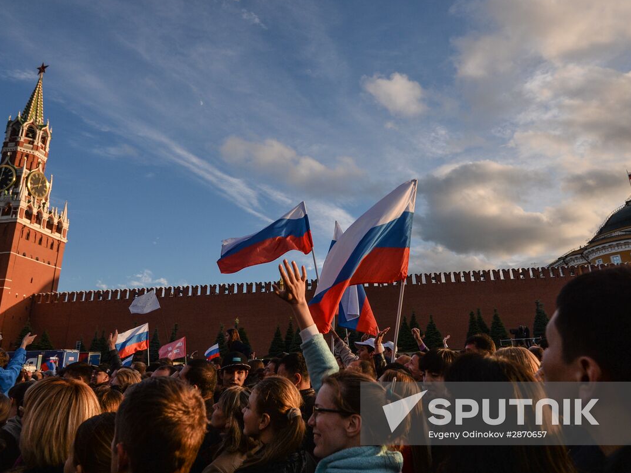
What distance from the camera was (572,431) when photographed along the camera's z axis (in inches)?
62.4

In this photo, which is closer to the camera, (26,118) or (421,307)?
(421,307)

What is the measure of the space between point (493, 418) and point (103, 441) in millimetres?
1658

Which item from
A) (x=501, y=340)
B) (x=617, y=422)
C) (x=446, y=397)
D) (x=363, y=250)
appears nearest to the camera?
(x=617, y=422)

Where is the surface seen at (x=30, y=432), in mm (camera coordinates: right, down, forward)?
(-1374, 948, 2262)

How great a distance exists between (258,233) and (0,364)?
411 cm

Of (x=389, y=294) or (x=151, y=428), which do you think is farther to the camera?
(x=389, y=294)

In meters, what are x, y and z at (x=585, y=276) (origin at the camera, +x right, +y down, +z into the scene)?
(0.72, 0.11, 1.19)

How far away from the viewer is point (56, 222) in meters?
46.6

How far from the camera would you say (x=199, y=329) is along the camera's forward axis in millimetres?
35322

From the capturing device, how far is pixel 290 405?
2599 mm

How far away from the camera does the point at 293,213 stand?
8.18m

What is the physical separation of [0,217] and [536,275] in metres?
45.6

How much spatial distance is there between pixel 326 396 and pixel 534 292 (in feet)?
109

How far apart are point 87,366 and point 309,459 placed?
3356 millimetres

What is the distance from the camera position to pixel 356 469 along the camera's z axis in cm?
187

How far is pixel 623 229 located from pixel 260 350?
33.1m

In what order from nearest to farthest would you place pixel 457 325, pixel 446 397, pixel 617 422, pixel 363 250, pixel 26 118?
pixel 617 422
pixel 446 397
pixel 363 250
pixel 457 325
pixel 26 118

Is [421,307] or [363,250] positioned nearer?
[363,250]

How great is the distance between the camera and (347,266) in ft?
18.9

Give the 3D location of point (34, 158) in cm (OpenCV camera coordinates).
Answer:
(-2912, -807, 4816)

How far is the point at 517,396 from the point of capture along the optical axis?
159cm

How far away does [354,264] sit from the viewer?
225 inches
